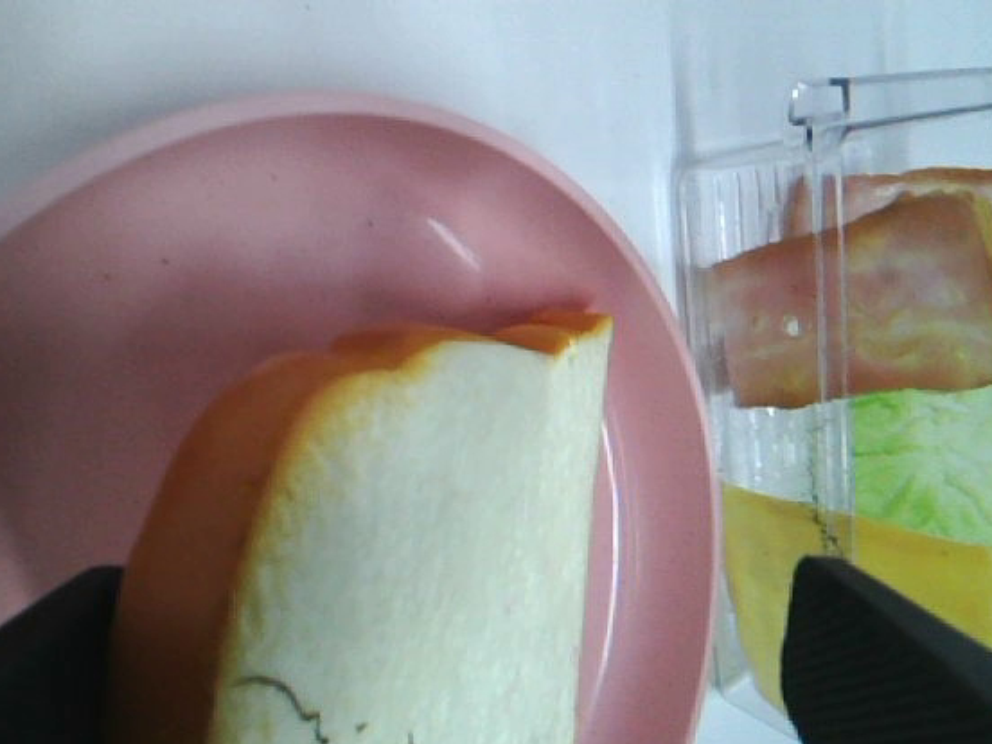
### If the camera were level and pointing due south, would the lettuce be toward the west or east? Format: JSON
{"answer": "west"}

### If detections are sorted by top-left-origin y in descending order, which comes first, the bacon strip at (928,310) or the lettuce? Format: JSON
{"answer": "the lettuce"}

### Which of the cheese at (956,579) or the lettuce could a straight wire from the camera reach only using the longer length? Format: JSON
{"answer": "the lettuce"}

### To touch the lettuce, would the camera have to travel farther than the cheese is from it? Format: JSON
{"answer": "yes"}

